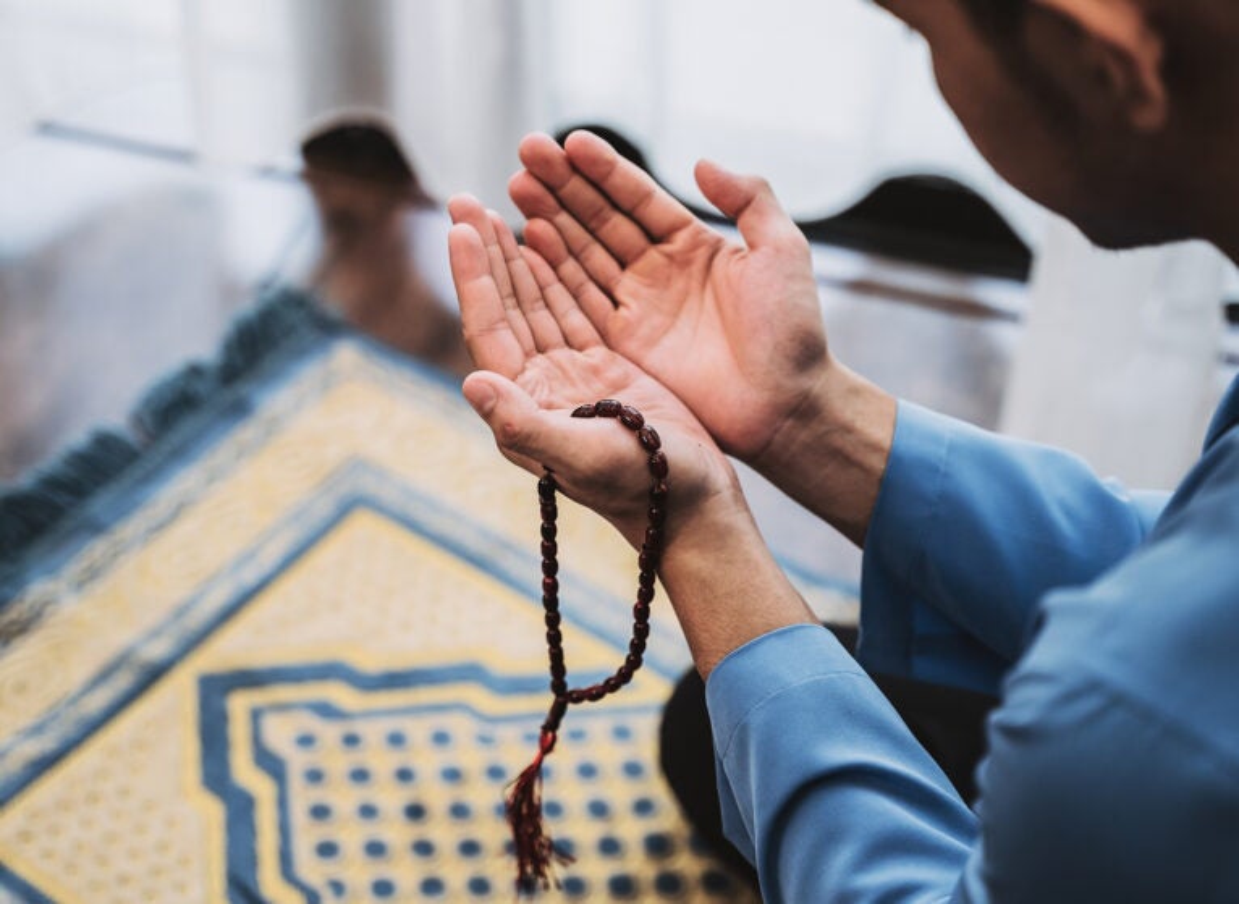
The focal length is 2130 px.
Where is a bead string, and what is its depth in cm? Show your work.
Location: (565, 696)
Opposite edges: (521, 890), (638, 414)
Size in the image = √((638 − 521)² + (890 − 414)²) = 490 px
True size ≈ 25.0 cm
Distance from the camera = focal length × true size / size in the image = 2130 × 25.0 / 490 = 108.7 cm
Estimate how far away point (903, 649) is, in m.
1.098
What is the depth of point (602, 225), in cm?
113.1
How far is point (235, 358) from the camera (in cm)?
159.5
